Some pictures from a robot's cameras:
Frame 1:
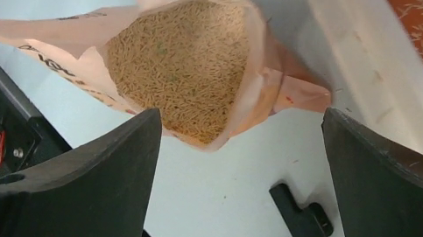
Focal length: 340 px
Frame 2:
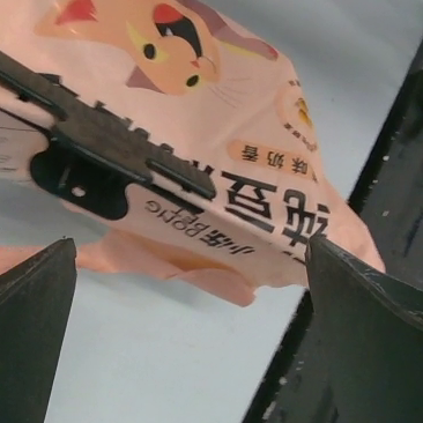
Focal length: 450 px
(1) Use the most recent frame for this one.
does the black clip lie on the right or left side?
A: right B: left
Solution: B
